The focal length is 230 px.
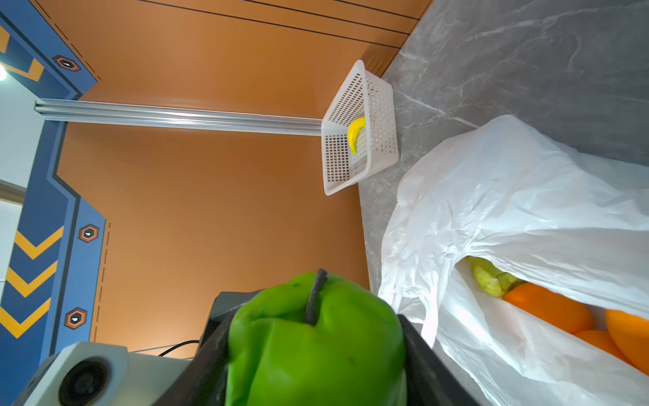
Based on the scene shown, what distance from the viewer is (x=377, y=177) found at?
66.8cm

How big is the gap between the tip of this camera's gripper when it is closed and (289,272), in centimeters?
65.5

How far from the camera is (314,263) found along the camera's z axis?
0.75 m

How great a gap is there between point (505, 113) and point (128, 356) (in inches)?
18.63

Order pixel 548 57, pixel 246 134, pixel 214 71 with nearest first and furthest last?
pixel 548 57, pixel 214 71, pixel 246 134

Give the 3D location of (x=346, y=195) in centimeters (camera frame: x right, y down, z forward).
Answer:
(10.7, -0.4, 83.7)

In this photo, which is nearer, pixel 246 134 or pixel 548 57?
pixel 548 57

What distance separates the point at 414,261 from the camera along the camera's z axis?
241 millimetres

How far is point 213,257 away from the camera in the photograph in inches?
26.60

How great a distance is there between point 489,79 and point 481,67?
0.088 feet

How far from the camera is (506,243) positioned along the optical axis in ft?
0.64

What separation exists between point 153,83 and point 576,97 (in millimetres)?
843

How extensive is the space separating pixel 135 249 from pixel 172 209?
0.434 feet

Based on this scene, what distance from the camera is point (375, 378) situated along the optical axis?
0.222 ft

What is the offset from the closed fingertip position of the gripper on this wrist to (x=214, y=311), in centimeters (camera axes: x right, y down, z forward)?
(-7.7, 3.1, 7.9)

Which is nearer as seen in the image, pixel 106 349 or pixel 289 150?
pixel 106 349

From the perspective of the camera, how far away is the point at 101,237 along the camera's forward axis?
2.019 feet

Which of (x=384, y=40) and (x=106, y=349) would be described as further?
(x=384, y=40)

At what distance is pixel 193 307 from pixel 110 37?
25.01 inches

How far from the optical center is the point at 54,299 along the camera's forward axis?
558mm

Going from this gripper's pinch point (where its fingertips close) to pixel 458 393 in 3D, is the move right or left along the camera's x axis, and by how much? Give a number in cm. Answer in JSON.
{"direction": "right", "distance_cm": 3.7}

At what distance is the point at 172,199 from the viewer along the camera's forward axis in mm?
685

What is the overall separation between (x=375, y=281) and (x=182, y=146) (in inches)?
28.53

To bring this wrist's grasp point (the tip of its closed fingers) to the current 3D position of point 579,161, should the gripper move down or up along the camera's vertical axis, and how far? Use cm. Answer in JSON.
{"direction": "up", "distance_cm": 7.3}

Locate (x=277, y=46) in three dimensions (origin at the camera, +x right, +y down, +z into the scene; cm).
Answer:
(-9.7, -34.2, 55.4)

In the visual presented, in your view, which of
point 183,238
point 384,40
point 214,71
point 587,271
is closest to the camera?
point 587,271

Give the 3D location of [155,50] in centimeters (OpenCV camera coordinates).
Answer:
(-37.7, -32.1, 53.2)
